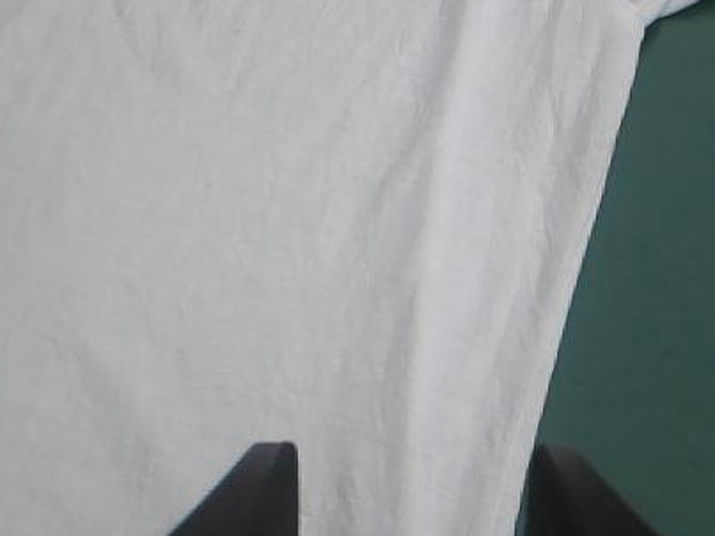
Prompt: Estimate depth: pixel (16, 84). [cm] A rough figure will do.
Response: 46 cm

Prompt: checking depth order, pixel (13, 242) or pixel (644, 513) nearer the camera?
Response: pixel (644, 513)

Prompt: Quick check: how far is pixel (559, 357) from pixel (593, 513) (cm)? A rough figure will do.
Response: 27 cm

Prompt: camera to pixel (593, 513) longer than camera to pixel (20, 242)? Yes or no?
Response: no

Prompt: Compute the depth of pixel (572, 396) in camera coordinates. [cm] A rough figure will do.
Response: 35 cm

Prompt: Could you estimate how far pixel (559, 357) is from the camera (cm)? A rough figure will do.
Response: 36 cm

